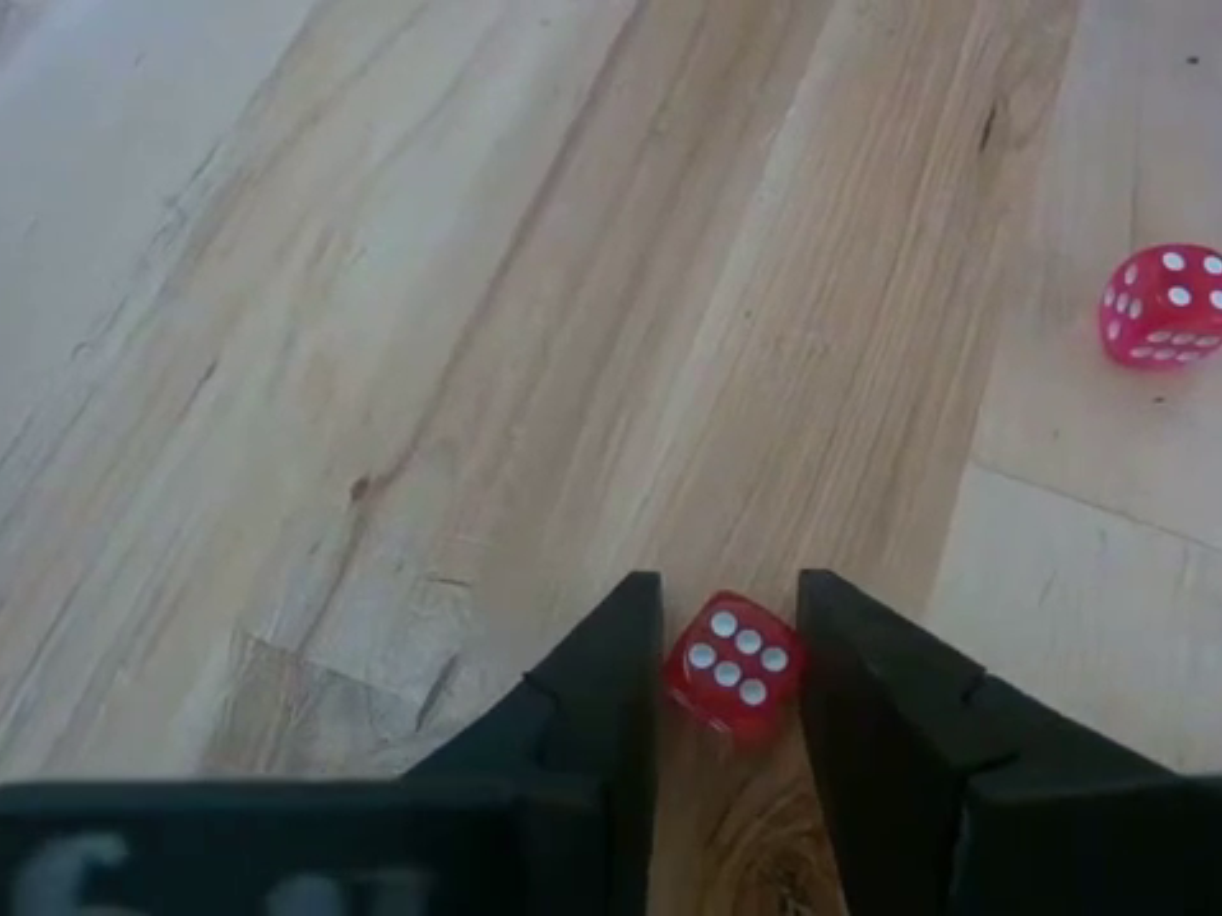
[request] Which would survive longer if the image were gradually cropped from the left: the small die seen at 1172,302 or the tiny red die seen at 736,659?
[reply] The small die.
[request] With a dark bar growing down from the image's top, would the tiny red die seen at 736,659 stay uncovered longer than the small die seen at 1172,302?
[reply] Yes.
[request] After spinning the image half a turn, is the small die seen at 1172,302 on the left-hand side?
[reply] Yes.
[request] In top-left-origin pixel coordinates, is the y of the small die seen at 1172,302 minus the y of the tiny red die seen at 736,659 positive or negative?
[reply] Negative.
